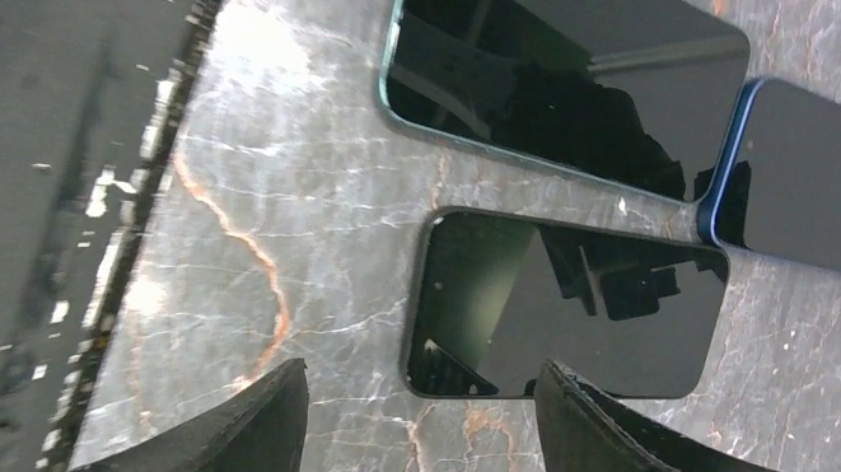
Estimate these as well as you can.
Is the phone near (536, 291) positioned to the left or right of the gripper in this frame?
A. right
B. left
A
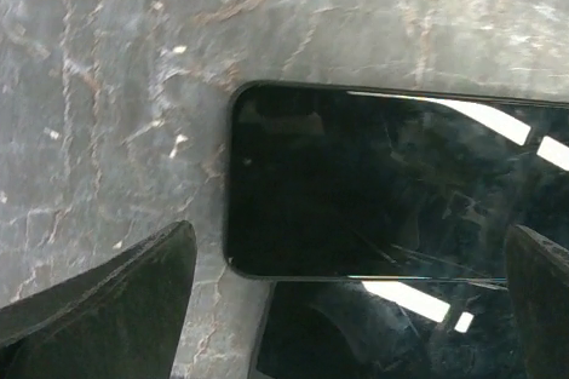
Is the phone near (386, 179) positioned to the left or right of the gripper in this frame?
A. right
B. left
A
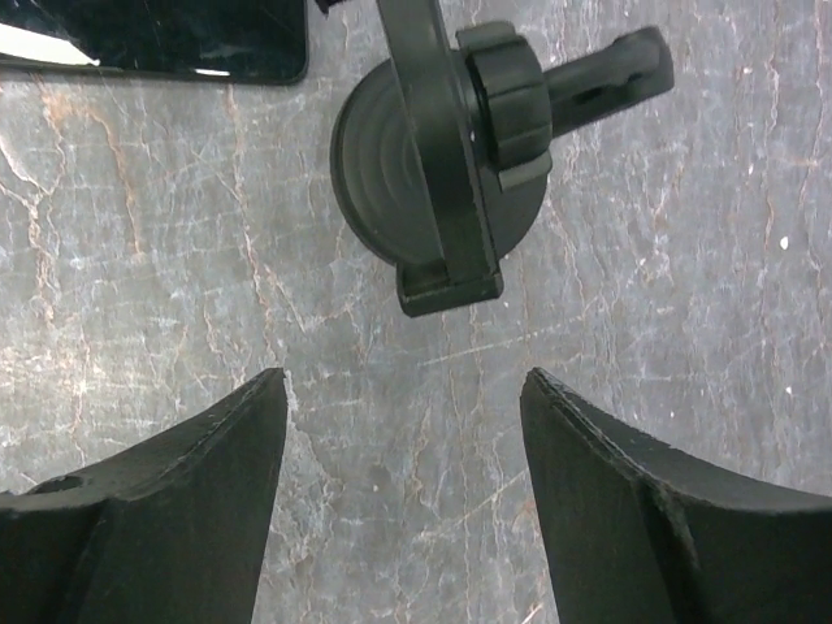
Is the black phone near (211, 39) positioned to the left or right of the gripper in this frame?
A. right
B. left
B
